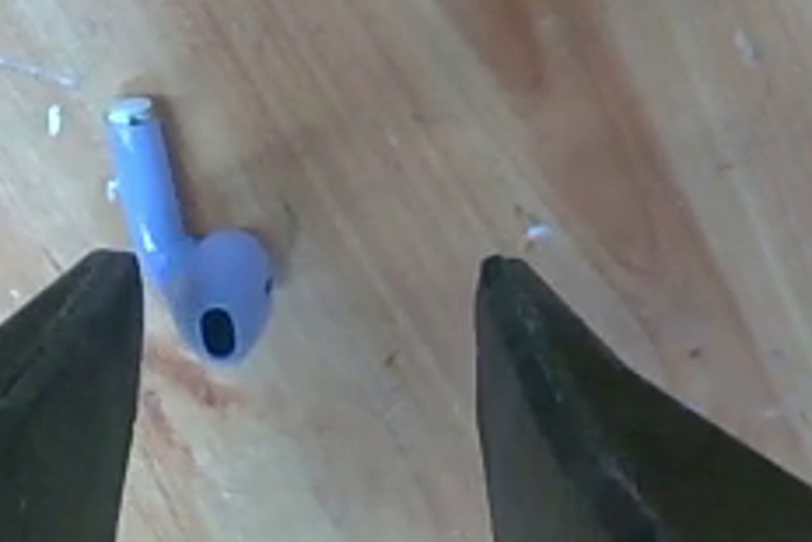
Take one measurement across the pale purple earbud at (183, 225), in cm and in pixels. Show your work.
Physical size ≈ 3.3 cm
Endpoints: (114, 107), (254, 345)
Size in pixels = √((254 − 114)² + (345 − 107)²) = 276 px
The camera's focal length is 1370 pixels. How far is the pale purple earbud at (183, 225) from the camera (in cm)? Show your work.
Distance from the camera = focal length × physical size ÷ size in pixels = 1370 × 3.3 ÷ 276 = 16.4 cm
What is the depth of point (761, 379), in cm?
17.2
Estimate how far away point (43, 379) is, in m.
0.11
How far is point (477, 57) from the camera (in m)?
0.16
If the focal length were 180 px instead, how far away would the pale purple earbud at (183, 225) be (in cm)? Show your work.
Distance from the camera = focal length × physical size ÷ size in pixels = 180 × 3.3 ÷ 276 = 2.2 cm
